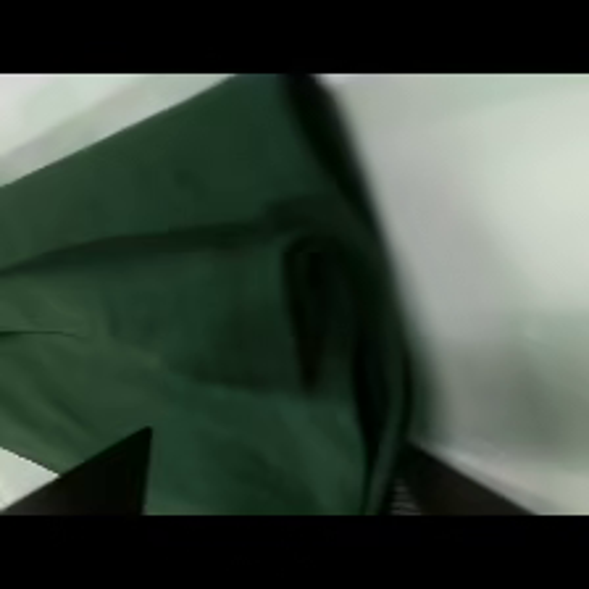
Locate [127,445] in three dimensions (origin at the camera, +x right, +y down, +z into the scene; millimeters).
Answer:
(-37, 35, 176)

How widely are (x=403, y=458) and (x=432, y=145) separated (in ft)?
0.279

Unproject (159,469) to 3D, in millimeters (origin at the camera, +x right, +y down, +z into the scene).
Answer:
(-45, 66, 280)

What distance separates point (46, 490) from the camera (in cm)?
14.4

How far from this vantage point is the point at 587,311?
0.122 meters

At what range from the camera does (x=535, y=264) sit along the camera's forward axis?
0.123 m

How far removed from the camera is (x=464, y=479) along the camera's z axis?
14.9 centimetres

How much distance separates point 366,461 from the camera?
0.189 metres

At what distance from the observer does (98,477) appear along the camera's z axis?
152mm

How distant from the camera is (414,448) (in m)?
0.175

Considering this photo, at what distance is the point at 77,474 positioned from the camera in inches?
6.04

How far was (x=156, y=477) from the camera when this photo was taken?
0.934 feet

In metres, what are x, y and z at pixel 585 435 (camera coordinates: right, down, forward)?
(0.074, 0.024, 0.137)
